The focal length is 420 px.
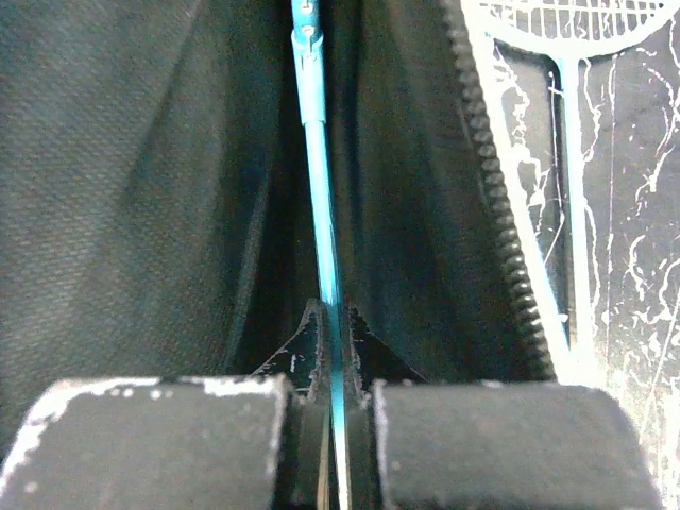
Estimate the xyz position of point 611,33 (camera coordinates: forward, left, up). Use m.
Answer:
(0.267, -0.173, 0.147)

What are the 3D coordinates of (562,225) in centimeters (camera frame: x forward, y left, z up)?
(25.6, -13.5, 2.1)

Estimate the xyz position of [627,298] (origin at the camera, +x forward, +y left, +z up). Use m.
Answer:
(0.254, -0.175, -0.024)

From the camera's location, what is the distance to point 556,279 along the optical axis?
0.253 metres

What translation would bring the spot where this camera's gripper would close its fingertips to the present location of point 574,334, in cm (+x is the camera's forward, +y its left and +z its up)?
(10.0, -14.1, -2.6)

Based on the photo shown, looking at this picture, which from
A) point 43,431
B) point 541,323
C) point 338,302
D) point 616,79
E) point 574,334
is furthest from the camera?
point 616,79

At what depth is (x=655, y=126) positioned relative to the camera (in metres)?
0.269

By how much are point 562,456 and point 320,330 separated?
8.5cm

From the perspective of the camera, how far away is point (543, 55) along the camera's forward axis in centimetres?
26.7

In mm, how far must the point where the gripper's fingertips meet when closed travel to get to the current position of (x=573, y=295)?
175

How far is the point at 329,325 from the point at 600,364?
0.209m

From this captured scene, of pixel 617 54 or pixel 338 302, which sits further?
pixel 617 54

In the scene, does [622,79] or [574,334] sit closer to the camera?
[574,334]

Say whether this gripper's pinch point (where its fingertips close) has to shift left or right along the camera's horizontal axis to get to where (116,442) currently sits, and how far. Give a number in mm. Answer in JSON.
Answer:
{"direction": "left", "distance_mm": 16}

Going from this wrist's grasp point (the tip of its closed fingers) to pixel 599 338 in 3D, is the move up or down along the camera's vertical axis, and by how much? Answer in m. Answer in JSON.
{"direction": "down", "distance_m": 0.028}

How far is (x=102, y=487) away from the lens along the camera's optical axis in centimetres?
3.0

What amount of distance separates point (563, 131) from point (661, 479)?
0.715 feet

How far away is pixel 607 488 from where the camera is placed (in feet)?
0.097

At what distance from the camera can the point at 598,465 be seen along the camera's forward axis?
3.0 centimetres

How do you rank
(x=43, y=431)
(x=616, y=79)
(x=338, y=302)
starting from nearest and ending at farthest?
(x=43, y=431) < (x=338, y=302) < (x=616, y=79)

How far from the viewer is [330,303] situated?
0.132 metres

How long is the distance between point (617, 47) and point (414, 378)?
293 millimetres

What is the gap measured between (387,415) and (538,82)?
291 mm

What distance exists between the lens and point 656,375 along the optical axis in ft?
0.821

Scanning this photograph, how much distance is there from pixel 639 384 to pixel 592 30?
0.225m

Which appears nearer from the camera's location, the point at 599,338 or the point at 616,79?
the point at 599,338

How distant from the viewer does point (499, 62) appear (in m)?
0.265
